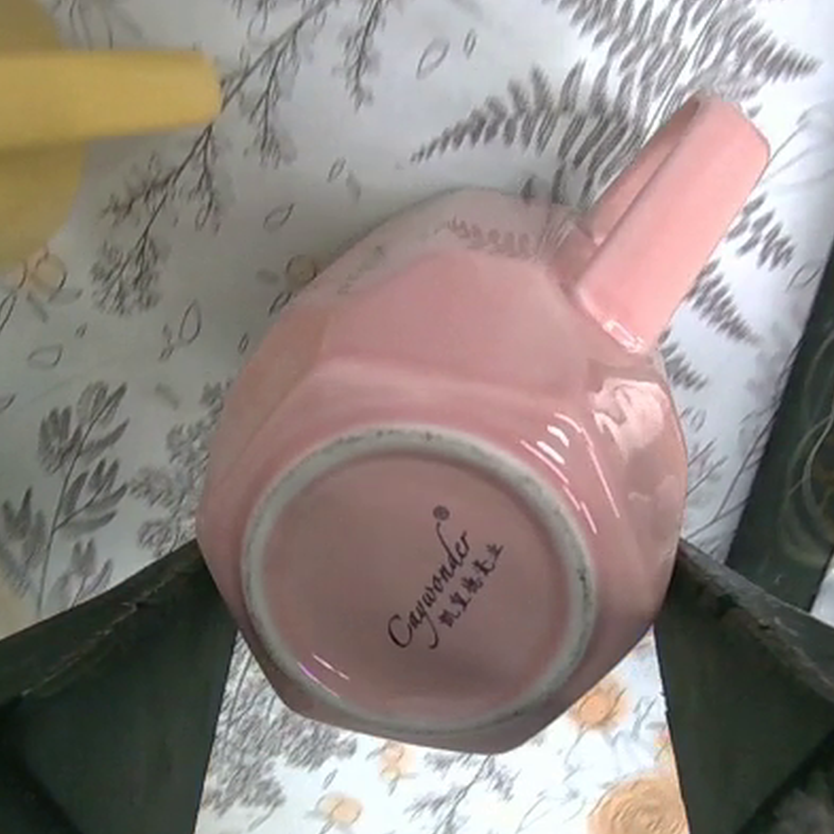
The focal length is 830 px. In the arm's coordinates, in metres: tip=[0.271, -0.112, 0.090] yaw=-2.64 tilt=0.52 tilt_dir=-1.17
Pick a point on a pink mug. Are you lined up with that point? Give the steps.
Pink mug: pixel (442, 506)
Where the gripper would land: (442, 556)
Offset right in the image: about -0.002 m
Offset up in the image: about 0.027 m
Image right, in the arm's axes = (cos(yaw), sin(yaw)) = (cos(-2.64), sin(-2.64)) = (-0.877, -0.481)
Image up, in the arm's axes = (-sin(yaw), cos(yaw)) = (0.481, -0.877)
Move = offset right * image right + offset up * image up = -0.002 * (-0.877, -0.481) + 0.027 * (0.481, -0.877) = (0.015, -0.023) m
New position = tip + move = (0.271, -0.112) + (0.015, -0.023) = (0.286, -0.135) m
Distance to move = sqrt(0.015^2 + (-0.023)^2) = 0.027 m
Lined up (within 0.02 m)? 0.027 >= 0.02, so no
